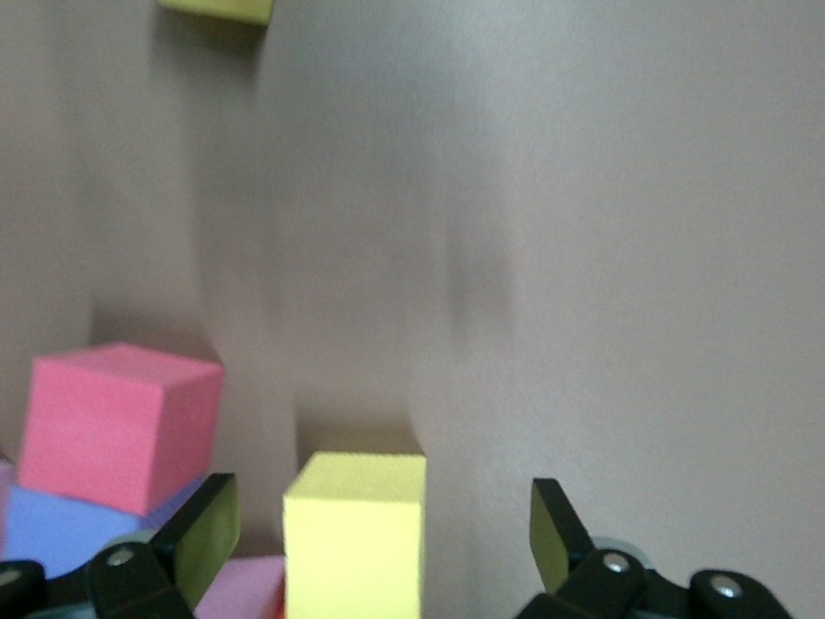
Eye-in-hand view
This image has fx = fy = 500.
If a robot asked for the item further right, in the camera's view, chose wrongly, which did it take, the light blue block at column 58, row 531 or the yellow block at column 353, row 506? the light blue block
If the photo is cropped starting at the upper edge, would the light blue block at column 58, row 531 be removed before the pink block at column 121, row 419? no
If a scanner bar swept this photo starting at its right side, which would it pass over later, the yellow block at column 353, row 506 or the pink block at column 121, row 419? the pink block
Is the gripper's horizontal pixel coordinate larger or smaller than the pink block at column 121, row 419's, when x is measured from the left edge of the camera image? larger
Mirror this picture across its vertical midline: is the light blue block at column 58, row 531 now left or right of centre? right
